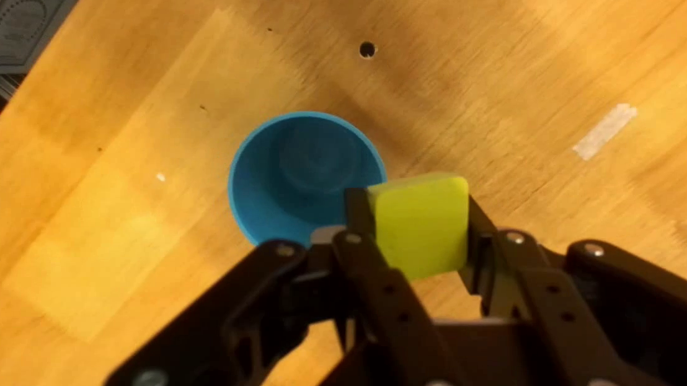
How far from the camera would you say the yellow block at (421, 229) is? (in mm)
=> Close to 145 millimetres.
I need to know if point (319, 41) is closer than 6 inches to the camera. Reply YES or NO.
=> NO.
